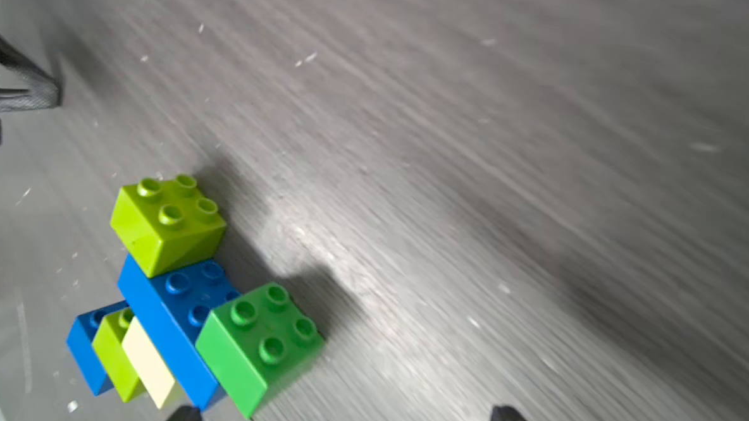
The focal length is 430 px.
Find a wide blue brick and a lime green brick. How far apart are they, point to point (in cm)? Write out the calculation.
Wide blue brick: pixel (172, 300), depth ≈ 16.9 cm
Lime green brick: pixel (168, 221), depth ≈ 16.7 cm
Difference in the image plane ≈ 3.0 cm
Depth difference = 16.9 - 16.7 = 0.2 cm
Total distance = sqrt(difference in the image plane^2 + depth difference^2) = sqrt(3.0^2 + 0.2^2) = 3.0 cm
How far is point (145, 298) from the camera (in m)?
0.17
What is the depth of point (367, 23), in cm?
14.1
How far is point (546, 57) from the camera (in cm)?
11.4
